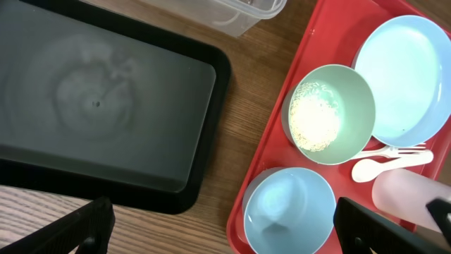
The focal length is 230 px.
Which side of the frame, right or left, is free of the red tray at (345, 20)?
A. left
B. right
A
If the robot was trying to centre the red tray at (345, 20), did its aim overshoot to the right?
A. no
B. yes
A
